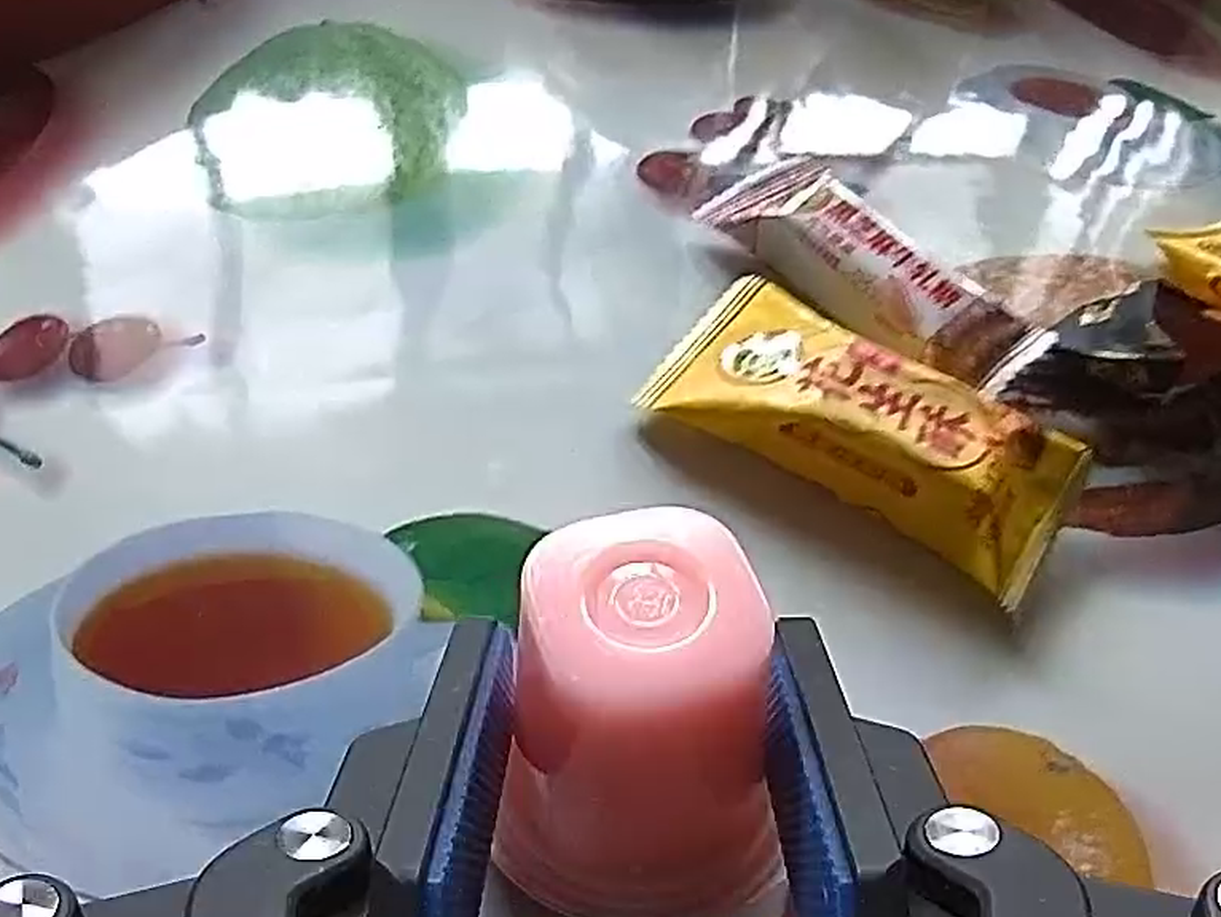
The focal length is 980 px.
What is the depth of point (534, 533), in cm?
16.1
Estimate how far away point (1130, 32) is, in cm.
34.3
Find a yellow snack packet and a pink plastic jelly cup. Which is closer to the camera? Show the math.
Yellow snack packet: pixel (769, 375), depth ≈ 17.0 cm
Pink plastic jelly cup: pixel (635, 815), depth ≈ 10.1 cm
Compare the depths: 10.1 < 17.0
Closer to the camera: pink plastic jelly cup
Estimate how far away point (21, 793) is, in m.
0.118
